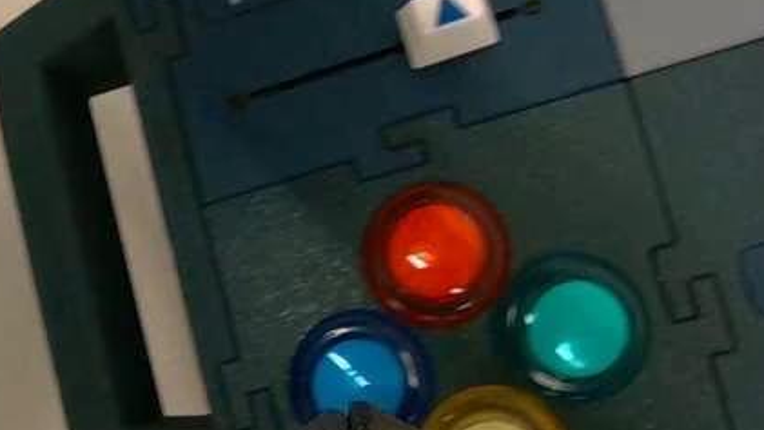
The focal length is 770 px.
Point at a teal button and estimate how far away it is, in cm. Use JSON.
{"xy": [576, 327], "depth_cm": 15.7}
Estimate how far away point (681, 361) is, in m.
0.161
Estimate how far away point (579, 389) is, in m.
0.159
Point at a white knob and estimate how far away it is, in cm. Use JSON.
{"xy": [449, 20], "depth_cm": 15.9}
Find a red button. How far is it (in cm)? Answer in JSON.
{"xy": [438, 253], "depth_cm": 16.2}
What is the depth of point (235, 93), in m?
0.182
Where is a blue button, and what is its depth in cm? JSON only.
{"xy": [358, 372], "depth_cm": 16.5}
